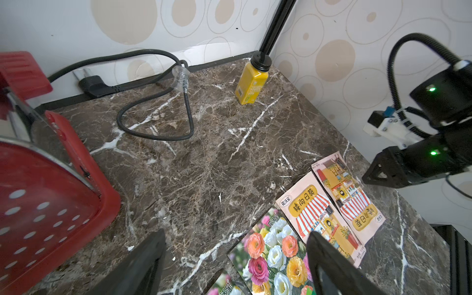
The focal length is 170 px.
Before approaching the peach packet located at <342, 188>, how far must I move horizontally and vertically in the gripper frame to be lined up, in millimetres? It's 248 millimetres right and 163 millimetres down.
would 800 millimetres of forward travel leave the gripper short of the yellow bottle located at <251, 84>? No
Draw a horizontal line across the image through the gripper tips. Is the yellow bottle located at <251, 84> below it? No.
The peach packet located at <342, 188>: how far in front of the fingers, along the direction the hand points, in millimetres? 236 millimetres more.
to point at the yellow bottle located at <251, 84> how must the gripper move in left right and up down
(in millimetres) 36 millimetres right and 41 millimetres up, roughly.
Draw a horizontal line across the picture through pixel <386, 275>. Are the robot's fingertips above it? Yes.
